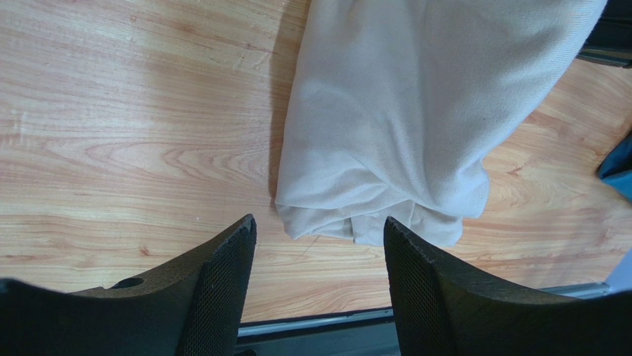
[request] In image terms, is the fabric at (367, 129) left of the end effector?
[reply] no
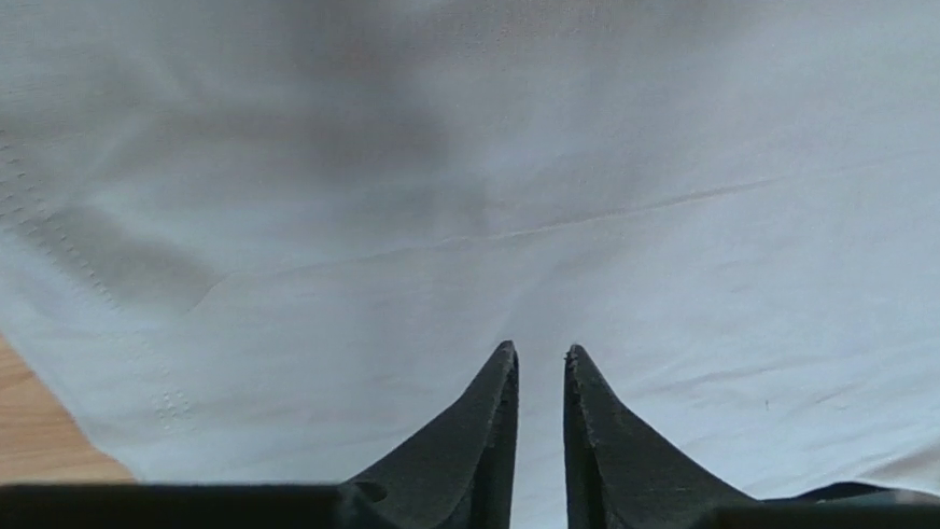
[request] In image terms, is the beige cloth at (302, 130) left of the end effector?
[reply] yes
